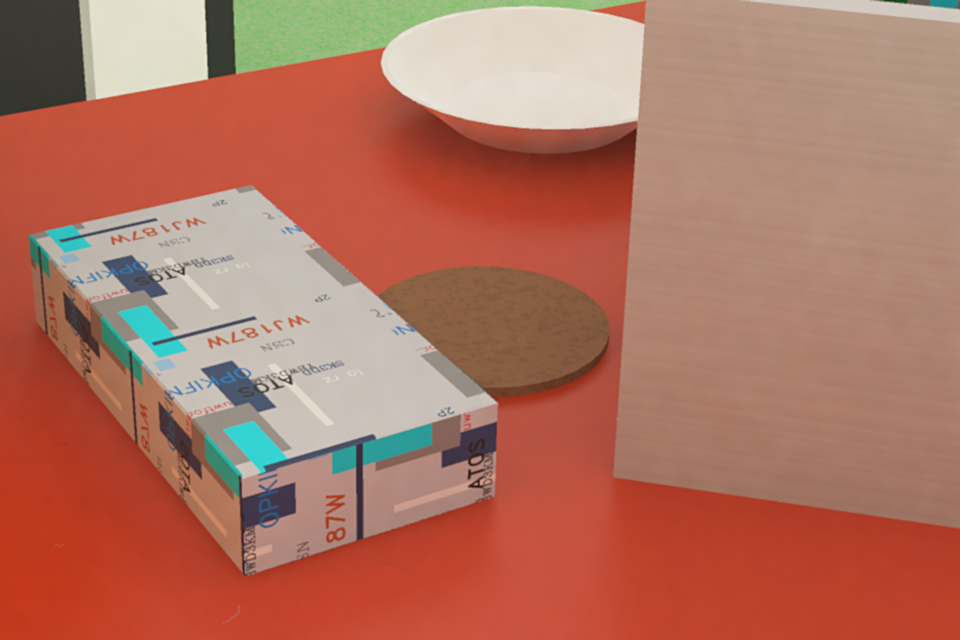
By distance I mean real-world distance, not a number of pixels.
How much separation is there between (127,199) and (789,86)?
0.347 m

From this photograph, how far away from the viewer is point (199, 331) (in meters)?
0.678

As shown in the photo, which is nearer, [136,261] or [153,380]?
[153,380]

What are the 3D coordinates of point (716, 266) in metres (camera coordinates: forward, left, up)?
(0.629, -0.073, 0.017)

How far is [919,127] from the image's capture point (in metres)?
0.593

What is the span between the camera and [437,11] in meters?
3.380

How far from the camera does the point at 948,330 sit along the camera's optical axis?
2.040ft

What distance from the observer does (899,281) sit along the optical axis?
618 mm

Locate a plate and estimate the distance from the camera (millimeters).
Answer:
(524, 76), 965 millimeters

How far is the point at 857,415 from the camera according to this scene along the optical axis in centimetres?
64.3

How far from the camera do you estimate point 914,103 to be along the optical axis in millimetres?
590

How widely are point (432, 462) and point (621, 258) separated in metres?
0.199

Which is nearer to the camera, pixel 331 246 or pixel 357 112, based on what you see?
pixel 331 246

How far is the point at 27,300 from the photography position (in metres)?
0.770

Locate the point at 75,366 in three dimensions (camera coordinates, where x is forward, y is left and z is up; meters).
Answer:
(0.725, 0.144, -0.017)

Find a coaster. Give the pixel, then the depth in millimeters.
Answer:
(505, 326), 754 millimeters

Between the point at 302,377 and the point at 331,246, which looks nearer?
the point at 302,377

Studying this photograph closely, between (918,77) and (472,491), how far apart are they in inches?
7.59

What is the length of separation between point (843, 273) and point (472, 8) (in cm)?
282.4
